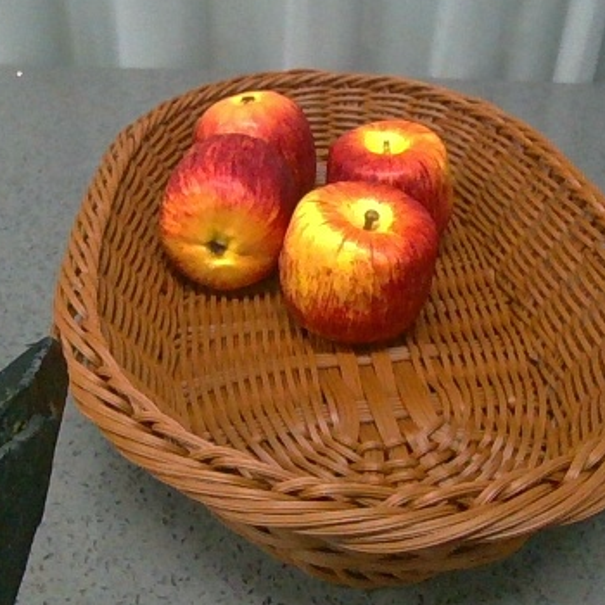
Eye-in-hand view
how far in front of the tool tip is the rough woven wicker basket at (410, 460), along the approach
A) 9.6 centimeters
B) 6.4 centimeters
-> A
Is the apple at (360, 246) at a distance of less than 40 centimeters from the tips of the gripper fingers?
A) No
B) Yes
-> B
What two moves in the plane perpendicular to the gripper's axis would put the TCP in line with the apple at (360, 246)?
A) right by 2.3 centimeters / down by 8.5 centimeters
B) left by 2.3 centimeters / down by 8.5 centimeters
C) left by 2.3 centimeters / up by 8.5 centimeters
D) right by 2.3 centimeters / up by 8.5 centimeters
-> A
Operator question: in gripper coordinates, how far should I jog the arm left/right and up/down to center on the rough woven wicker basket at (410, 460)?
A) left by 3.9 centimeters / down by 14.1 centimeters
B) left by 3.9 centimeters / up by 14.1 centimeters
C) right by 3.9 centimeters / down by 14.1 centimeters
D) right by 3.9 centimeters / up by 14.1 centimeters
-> C
